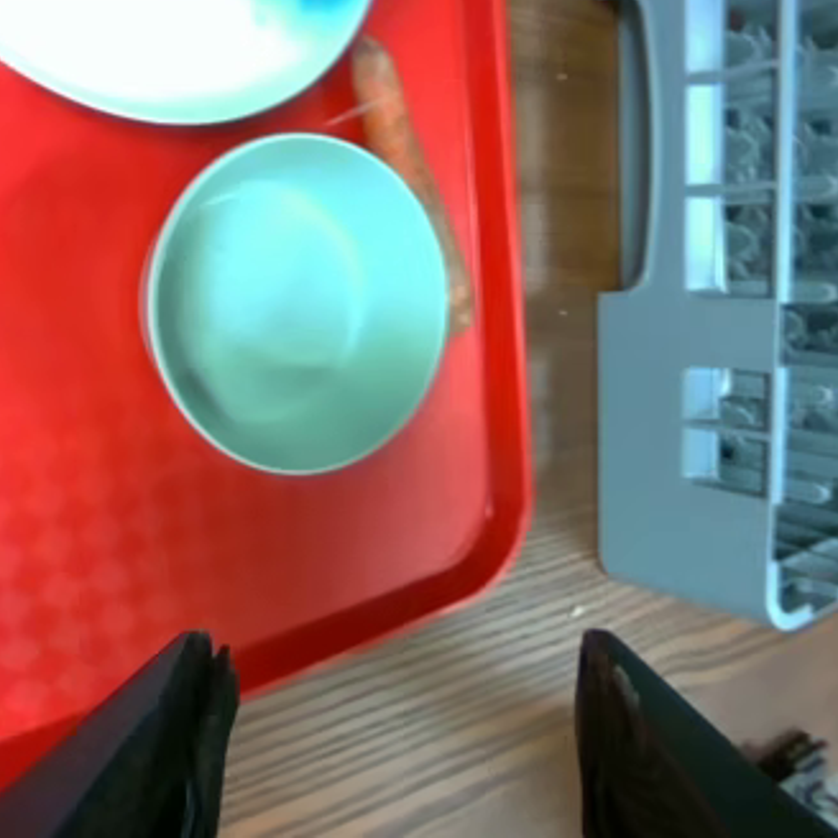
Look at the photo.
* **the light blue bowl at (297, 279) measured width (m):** 0.114
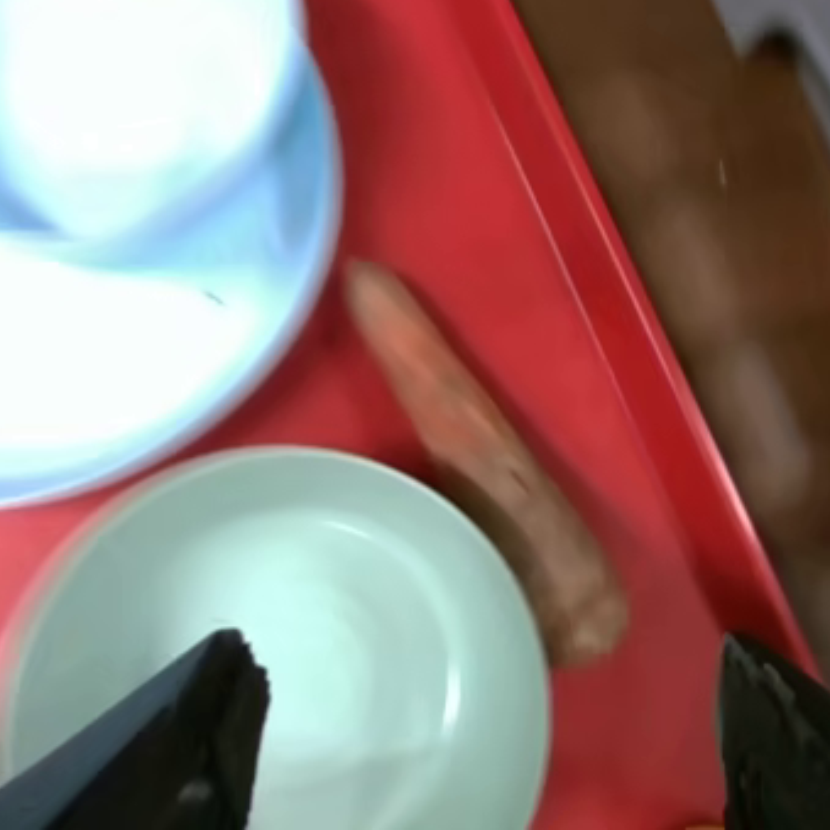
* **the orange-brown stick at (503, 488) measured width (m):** 0.021
